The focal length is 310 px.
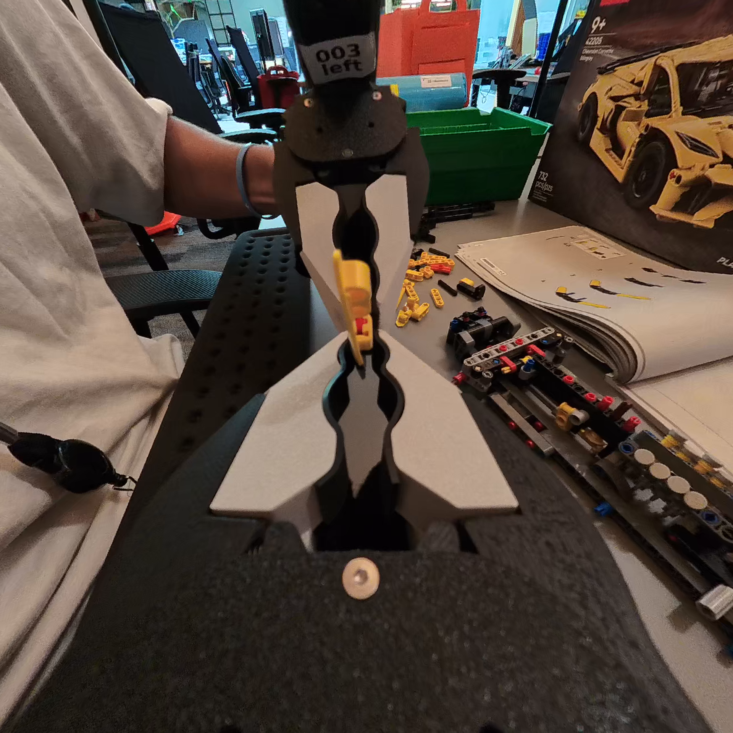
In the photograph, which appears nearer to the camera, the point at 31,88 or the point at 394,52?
the point at 31,88

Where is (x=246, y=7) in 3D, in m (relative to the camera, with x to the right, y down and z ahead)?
(-1.672, -4.990, 4.269)

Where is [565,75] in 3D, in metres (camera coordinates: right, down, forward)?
(0.697, -1.017, 1.076)

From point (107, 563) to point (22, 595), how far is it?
0.151ft

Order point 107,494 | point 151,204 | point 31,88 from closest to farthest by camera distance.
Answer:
point 107,494, point 31,88, point 151,204

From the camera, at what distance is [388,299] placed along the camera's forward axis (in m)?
0.171

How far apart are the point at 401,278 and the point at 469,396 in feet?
0.328

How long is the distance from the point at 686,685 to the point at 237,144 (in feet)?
1.552

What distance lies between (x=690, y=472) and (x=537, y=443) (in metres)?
0.070

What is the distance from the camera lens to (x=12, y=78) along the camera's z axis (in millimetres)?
218

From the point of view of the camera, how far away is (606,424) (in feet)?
0.605

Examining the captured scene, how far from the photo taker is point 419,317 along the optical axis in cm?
30.4

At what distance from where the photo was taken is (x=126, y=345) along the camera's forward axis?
24.7cm

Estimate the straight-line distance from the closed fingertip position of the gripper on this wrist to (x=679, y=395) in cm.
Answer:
24.5

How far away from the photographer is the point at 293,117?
0.183m

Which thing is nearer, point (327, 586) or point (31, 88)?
point (327, 586)

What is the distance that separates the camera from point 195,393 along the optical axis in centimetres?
22.3

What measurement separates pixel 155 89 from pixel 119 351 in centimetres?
122.0

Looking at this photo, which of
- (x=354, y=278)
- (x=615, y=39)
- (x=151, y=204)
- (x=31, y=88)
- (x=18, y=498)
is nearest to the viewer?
(x=354, y=278)

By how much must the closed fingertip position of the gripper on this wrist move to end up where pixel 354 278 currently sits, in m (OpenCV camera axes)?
(-0.002, -0.005, -0.080)

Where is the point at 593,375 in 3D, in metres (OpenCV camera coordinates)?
(0.184, 0.007, 0.250)

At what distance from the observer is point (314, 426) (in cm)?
8.4

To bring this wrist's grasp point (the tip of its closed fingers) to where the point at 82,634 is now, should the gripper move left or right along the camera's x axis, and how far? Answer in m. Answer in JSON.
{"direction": "left", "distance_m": 0.042}

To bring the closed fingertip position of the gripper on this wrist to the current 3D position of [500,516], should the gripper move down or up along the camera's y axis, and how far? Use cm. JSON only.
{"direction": "down", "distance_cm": 4.6}

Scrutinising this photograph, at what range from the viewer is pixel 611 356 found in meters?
0.235

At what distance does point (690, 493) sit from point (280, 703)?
0.198m

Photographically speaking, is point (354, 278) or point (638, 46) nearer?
point (354, 278)
